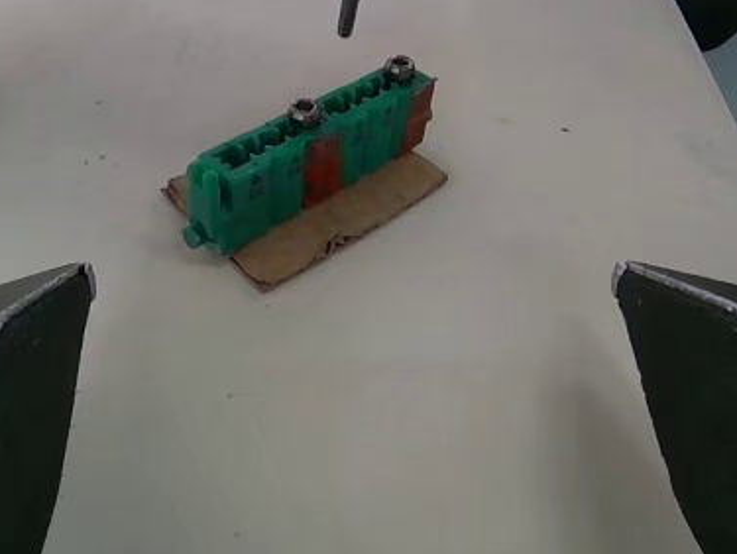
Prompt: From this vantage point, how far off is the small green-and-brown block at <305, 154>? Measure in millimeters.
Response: 122 mm

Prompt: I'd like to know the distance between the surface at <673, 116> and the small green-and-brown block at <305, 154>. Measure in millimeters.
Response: 80 mm

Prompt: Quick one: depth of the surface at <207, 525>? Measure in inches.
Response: 3.6 in

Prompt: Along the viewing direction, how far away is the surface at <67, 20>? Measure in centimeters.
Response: 16.1 cm

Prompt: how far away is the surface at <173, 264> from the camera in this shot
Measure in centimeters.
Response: 11.9 cm

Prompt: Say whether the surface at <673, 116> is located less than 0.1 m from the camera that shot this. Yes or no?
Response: no

